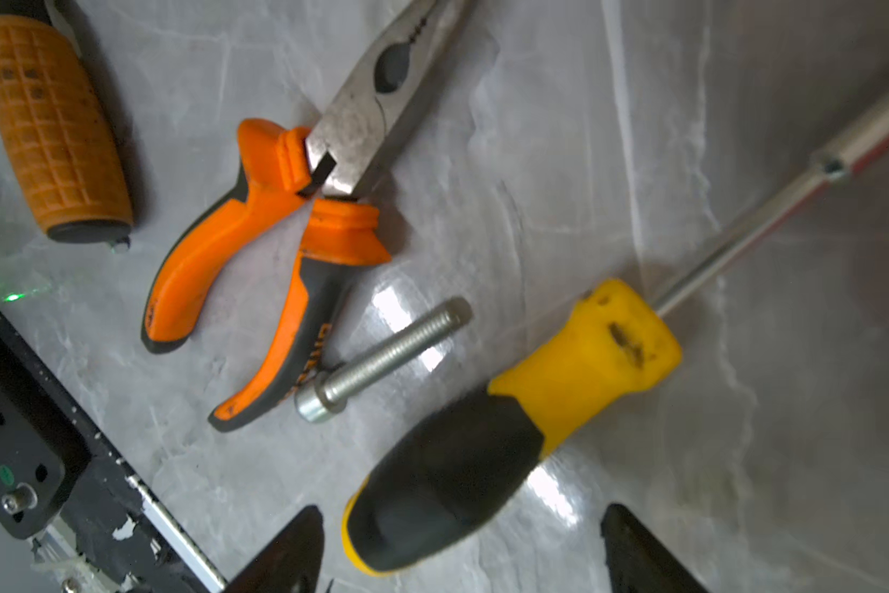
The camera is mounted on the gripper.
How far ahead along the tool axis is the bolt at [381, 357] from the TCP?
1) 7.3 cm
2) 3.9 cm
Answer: 2
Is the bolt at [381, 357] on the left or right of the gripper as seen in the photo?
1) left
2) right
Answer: 1
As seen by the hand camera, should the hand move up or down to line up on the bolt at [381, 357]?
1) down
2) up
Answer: 2
